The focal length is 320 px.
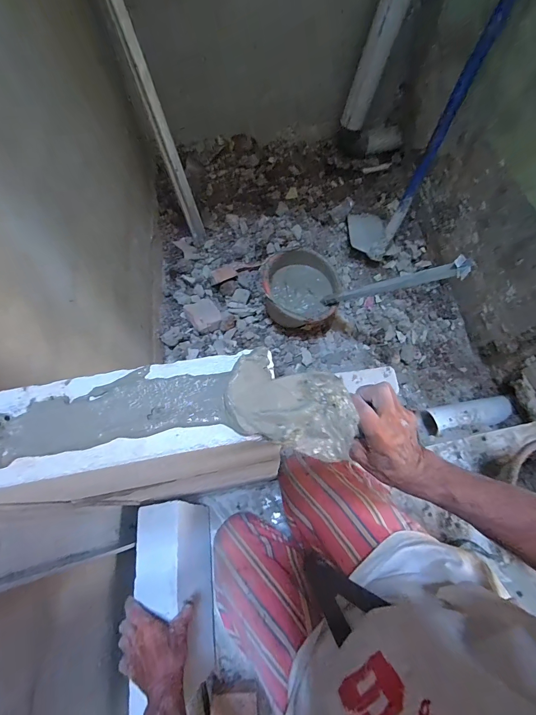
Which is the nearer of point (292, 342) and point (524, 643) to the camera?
point (524, 643)

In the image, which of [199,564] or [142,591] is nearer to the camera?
[142,591]

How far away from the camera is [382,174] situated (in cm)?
139.4

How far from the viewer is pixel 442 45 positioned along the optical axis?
104.4 cm

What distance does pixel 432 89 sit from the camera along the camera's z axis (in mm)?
1140

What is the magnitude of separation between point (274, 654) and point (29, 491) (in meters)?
0.43

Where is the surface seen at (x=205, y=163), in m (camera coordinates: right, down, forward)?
(-0.255, -0.793, 1.318)

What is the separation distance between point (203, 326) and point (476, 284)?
88.6 centimetres

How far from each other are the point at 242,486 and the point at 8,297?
0.62 meters

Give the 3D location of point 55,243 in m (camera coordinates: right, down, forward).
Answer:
(-0.360, -0.193, 0.548)

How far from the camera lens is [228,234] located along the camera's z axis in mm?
1271

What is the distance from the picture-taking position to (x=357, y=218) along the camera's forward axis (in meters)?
1.25

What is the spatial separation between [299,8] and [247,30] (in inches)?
7.73

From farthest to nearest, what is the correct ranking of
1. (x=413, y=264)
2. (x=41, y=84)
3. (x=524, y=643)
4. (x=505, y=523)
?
1. (x=413, y=264)
2. (x=41, y=84)
3. (x=505, y=523)
4. (x=524, y=643)

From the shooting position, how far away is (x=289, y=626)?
1.626 ft

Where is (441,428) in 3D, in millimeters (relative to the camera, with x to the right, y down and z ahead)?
(484, 197, 903)

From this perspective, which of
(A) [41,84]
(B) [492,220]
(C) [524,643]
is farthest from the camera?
(B) [492,220]

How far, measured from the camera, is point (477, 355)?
109.5cm

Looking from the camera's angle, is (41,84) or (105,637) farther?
(41,84)

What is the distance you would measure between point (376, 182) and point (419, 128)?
0.744 ft

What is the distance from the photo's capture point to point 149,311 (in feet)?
3.28

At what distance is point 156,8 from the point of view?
1.06m

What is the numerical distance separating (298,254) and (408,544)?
2.611ft
